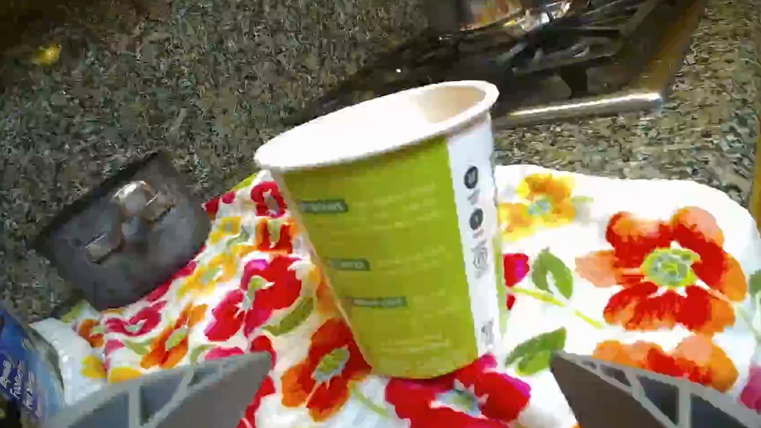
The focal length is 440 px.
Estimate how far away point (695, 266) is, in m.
0.165
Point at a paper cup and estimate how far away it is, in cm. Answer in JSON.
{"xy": [387, 180], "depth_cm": 12.2}
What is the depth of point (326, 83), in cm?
75.3
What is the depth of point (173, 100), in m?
0.575
